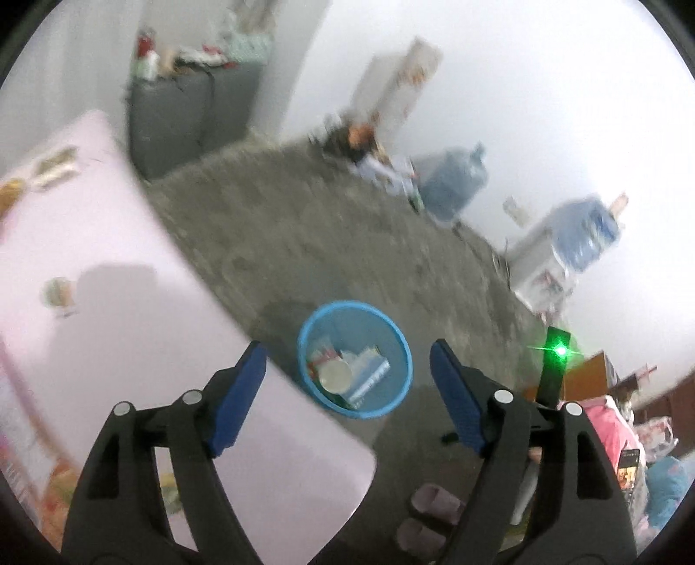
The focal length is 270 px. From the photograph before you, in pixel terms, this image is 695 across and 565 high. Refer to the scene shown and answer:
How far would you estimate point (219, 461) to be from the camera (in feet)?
0.437

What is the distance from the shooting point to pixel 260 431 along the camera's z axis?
6.26 inches

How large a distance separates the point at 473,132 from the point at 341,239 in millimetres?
940

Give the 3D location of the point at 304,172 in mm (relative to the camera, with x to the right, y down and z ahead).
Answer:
(-208, -488, 1175)

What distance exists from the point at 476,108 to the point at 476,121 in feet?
0.226

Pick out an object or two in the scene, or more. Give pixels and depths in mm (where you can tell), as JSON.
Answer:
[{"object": "grey cabinet", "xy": [183, 109], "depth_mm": 685}, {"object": "green light", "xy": [558, 352], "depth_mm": 191}, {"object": "white paper cup", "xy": [335, 376], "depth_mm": 519}, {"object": "blue mesh basket", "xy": [390, 327]}, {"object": "pale blue carton", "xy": [369, 374], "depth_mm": 564}, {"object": "dispenser", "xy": [547, 265], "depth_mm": 1136}]

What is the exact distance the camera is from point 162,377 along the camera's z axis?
0.150 m

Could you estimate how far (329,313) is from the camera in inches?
22.55

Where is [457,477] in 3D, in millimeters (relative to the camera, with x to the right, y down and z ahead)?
(350, 644, 626)

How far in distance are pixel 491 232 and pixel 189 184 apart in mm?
1617

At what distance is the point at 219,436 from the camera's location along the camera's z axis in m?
0.062

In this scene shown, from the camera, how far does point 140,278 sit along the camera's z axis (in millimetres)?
182

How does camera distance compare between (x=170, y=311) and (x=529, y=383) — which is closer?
(x=170, y=311)

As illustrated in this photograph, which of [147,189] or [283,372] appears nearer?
[283,372]

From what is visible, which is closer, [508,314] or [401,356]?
[401,356]

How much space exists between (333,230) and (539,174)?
1.158m

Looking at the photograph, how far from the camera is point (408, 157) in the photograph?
142.7 centimetres

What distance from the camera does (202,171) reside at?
93.3 centimetres
